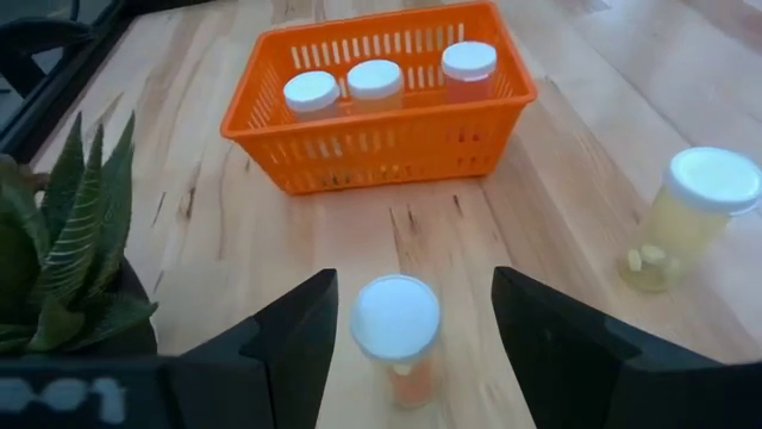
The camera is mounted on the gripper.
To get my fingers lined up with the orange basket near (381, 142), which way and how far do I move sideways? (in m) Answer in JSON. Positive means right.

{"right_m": -0.012}

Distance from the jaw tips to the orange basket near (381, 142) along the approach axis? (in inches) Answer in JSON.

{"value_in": 3.8}

